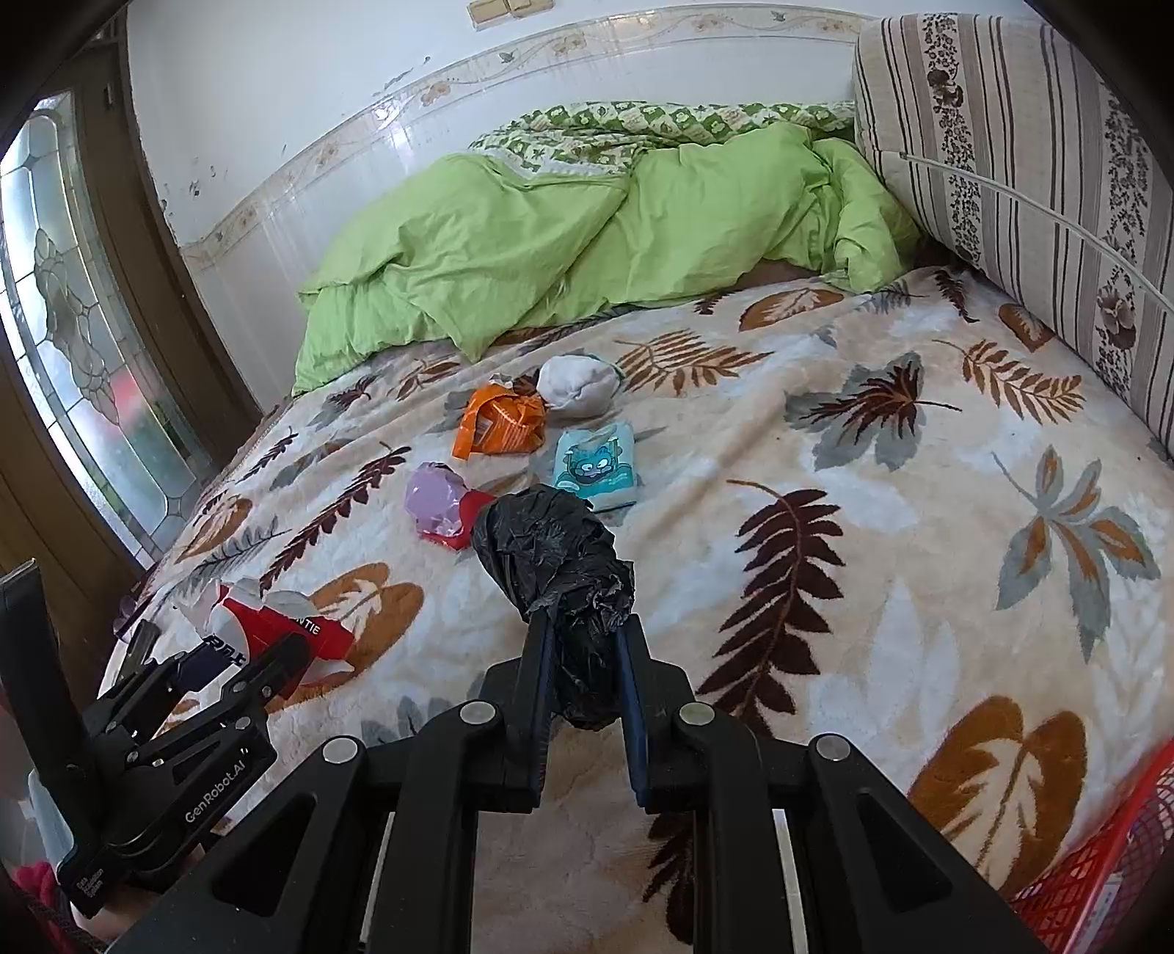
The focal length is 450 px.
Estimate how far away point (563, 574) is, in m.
0.118
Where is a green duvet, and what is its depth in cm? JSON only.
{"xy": [569, 213], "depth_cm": 54.3}
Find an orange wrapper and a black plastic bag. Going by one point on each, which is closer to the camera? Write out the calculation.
Orange wrapper: pixel (503, 422), depth ~ 34.0 cm
Black plastic bag: pixel (540, 541), depth ~ 12.8 cm
Depths: 12.8 < 34.0
Closer: black plastic bag
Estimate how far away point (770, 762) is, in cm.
6.4
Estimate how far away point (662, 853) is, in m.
0.127
